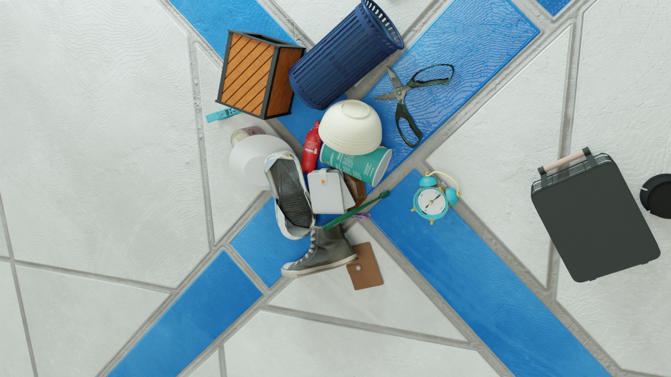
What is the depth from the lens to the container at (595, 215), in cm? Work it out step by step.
Edges: (562, 158), (619, 271)
True size across the view ~ 25.7 cm
Size in pixels = sqrt((619 - 562)**2 + (271 - 158)**2) = 127 px
Focal length ~ 480 px
Depth = focal length * true size / size in pixels = 480 * 25.7 / 127 = 97.1 cm
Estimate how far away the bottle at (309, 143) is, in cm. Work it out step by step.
Edges: (318, 121), (306, 173)
True size across the view ~ 13.7 cm
Size in pixels = sqrt((318 - 306)**2 + (173 - 121)**2) = 53 px
Depth = focal length * true size / size in pixels = 480 * 13.7 / 53 = 124.1 cm
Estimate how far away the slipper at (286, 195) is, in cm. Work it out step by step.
Edges: (278, 151), (301, 238)
True size across the view ~ 23.4 cm
Size in pixels = sqrt((301 - 278)**2 + (238 - 151)**2) = 90 px
Depth = focal length * true size / size in pixels = 480 * 23.4 / 90 = 124.8 cm
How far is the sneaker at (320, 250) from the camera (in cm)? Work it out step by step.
Edges: (281, 273), (356, 253)
True size across the view ~ 20.6 cm
Size in pixels = sqrt((356 - 281)**2 + (273 - 253)**2) = 78 px
Depth = focal length * true size / size in pixels = 480 * 20.6 / 78 = 126.8 cm
